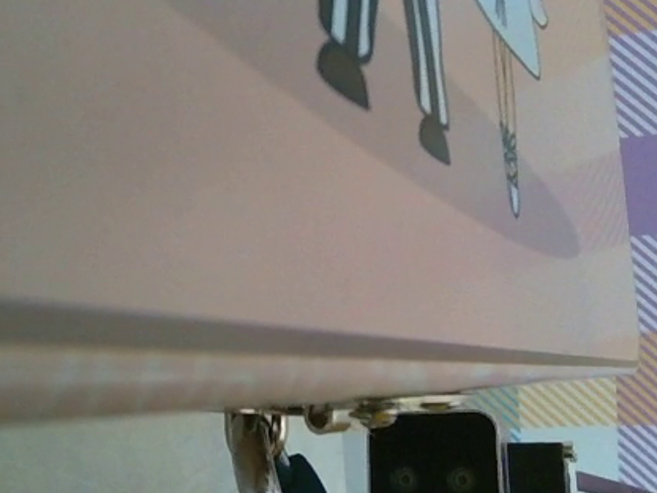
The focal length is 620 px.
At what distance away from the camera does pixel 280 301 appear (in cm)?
5.0

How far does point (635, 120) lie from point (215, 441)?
474 mm

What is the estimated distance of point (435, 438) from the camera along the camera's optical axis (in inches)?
7.48

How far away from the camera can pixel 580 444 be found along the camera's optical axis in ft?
1.901

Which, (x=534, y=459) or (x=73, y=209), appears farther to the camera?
(x=534, y=459)

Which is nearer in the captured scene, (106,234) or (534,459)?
(106,234)

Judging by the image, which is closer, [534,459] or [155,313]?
[155,313]

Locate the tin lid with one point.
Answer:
(136, 154)

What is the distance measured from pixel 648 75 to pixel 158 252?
24.11 inches

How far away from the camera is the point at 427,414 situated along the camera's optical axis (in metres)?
0.194

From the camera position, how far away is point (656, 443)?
1.857 ft

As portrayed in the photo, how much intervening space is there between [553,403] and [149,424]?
1.526 ft

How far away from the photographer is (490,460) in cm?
18.3

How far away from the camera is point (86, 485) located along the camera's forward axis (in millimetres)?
183

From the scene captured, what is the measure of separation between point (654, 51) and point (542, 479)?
1.631ft

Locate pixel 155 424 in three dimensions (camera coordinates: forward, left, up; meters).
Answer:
(0.228, 0.065, -0.067)

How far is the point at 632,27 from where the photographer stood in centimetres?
56.0

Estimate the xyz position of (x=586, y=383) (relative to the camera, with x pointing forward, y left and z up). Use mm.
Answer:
(576, -242, -129)
